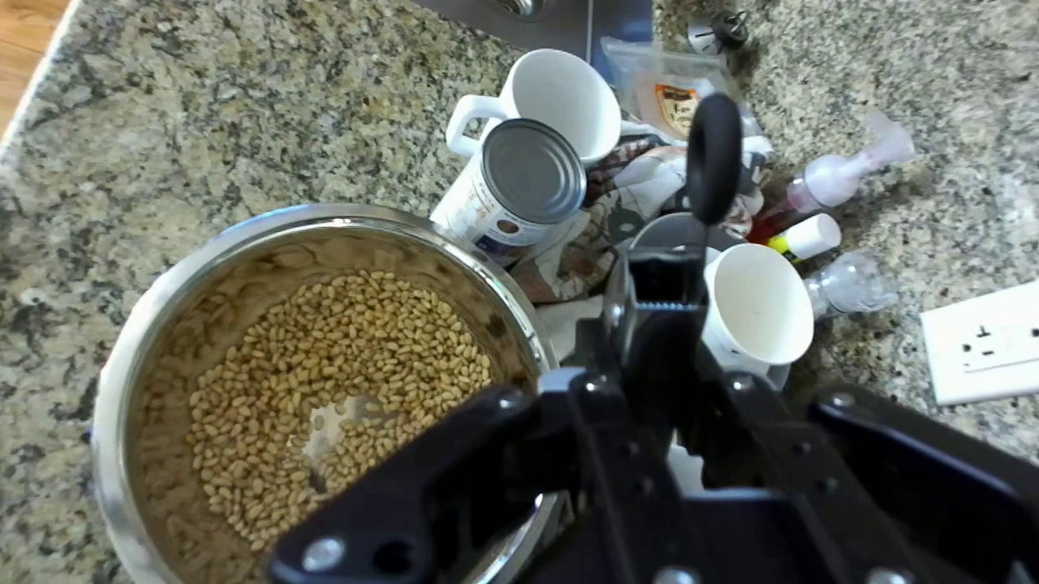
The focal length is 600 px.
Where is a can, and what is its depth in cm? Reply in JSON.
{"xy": [514, 195], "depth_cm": 36.8}
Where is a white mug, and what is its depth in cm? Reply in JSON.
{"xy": [557, 94], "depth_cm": 45.1}
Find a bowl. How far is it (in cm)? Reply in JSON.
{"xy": [312, 242], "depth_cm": 36.1}
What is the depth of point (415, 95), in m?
0.490
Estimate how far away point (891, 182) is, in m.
0.494
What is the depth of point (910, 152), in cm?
44.8
